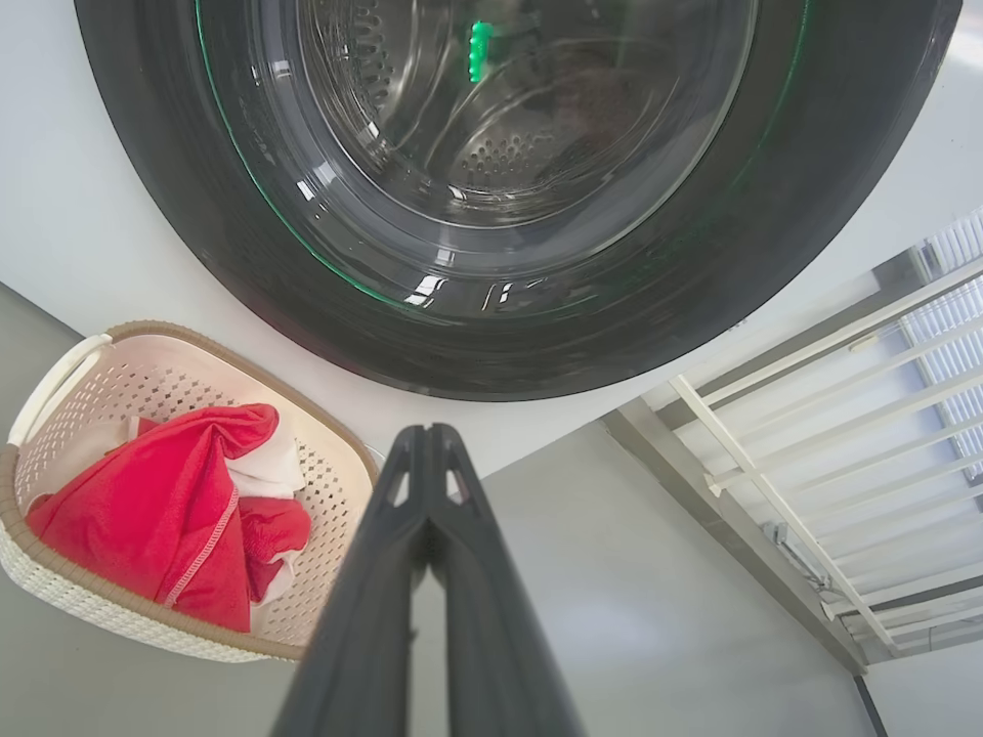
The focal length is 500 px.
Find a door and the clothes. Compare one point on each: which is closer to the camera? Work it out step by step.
Door: pixel (795, 255), depth ≈ 31.8 cm
Clothes: pixel (151, 512), depth ≈ 37.4 cm
Depths: 31.8 < 37.4
Answer: door
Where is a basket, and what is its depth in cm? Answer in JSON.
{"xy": [78, 378], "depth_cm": 37.7}
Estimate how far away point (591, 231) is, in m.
0.374
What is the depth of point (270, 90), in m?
0.344
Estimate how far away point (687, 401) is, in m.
1.686
